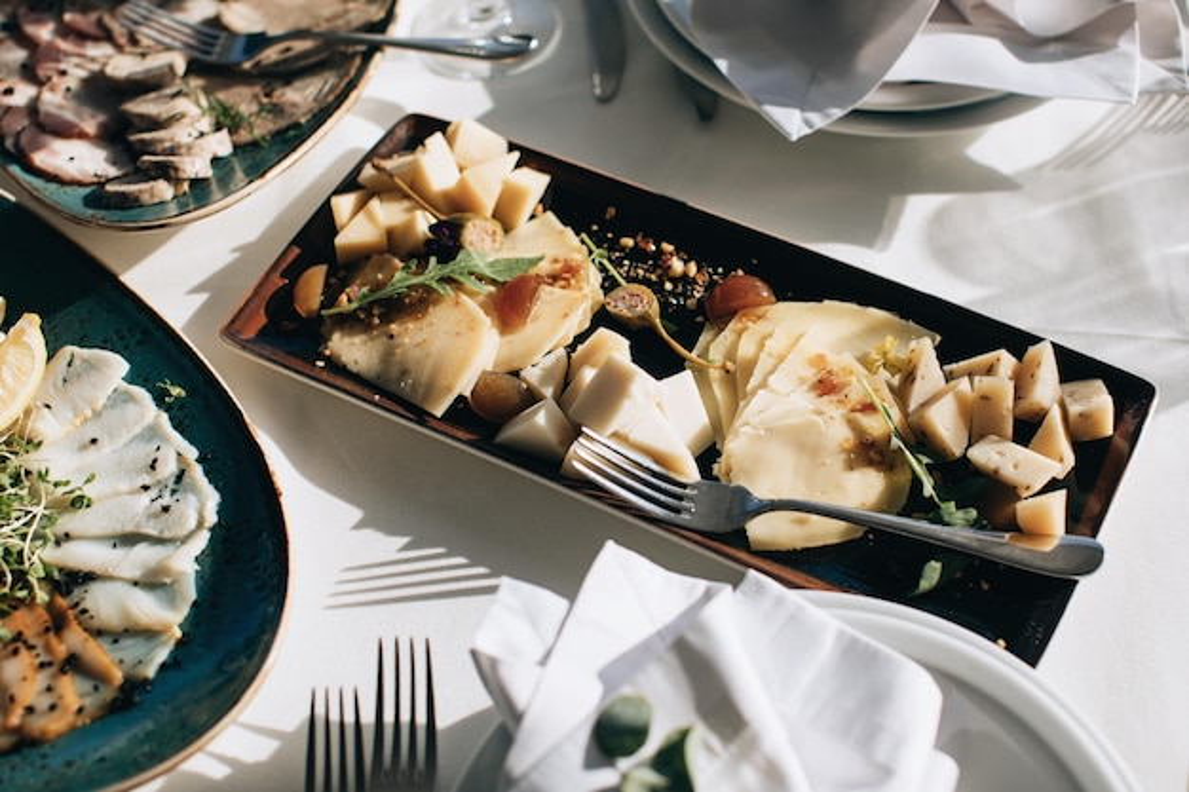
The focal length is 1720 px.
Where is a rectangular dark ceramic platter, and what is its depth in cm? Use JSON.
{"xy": [792, 276], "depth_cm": 66.6}
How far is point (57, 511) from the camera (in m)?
0.609
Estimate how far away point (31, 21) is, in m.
0.763
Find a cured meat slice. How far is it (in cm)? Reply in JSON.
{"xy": [73, 156], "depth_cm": 71.0}
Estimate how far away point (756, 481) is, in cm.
60.8
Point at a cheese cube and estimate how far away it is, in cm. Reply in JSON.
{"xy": [614, 397], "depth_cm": 61.4}
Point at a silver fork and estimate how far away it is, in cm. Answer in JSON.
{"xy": [747, 506], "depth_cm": 59.2}
